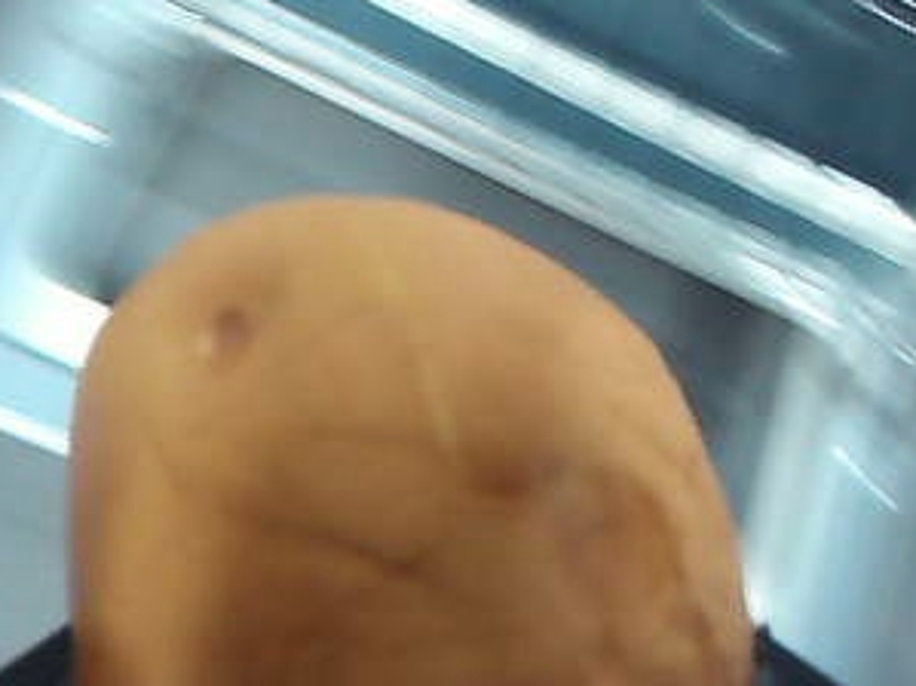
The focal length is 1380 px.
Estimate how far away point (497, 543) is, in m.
0.095
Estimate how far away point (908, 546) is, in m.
0.468
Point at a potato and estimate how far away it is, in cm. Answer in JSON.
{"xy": [418, 638], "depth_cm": 9.3}
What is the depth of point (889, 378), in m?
0.481
